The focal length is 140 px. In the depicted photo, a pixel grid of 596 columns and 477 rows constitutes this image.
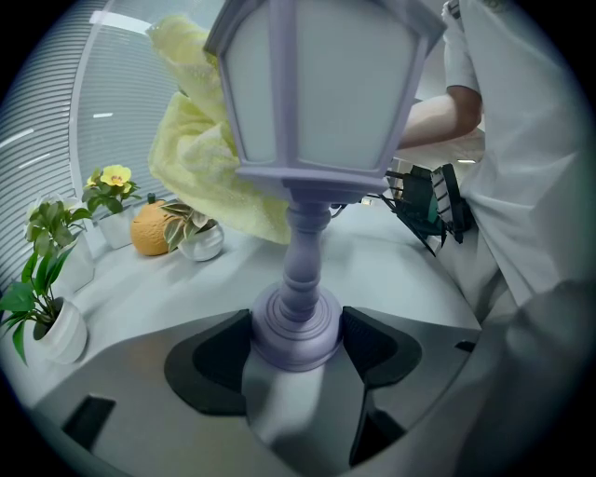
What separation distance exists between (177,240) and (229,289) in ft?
0.24

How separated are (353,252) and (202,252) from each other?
0.686ft

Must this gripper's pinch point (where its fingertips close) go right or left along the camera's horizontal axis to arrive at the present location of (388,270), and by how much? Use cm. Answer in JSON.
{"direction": "right", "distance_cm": 11.6}

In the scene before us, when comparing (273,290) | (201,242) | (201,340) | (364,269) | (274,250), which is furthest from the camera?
(274,250)

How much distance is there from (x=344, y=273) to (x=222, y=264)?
0.15 metres

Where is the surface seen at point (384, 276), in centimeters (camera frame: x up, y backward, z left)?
(-4.7, -16.2, -11.0)

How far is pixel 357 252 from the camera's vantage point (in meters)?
0.21

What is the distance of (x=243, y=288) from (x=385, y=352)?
131 mm

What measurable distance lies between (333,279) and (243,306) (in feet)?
0.33

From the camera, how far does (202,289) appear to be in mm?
127

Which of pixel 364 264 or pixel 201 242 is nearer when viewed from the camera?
pixel 201 242

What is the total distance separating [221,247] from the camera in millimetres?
173

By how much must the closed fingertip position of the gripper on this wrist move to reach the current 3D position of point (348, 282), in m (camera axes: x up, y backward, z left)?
(0.005, -0.042, -0.049)

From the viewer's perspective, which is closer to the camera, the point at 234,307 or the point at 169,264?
the point at 234,307

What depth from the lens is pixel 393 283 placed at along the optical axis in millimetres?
149

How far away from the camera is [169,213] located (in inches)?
4.98

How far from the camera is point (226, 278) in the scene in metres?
0.15

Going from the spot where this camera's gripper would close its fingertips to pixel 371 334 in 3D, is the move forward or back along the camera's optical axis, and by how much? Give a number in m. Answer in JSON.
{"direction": "back", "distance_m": 0.053}

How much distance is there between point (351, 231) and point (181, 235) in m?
0.28

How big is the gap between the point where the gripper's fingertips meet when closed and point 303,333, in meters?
0.03

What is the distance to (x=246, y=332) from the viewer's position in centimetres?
8.4

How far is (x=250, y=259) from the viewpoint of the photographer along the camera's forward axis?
0.18m

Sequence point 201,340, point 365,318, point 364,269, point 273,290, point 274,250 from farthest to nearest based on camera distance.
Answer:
point 274,250 > point 364,269 > point 273,290 > point 365,318 > point 201,340

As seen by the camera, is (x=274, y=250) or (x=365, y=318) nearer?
(x=365, y=318)

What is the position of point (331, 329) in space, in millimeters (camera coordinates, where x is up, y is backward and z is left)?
(-67, -94, -24)

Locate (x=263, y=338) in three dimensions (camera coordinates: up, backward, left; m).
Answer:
(-0.076, -0.094, 0.027)

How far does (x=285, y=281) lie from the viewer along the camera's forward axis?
3.17 inches
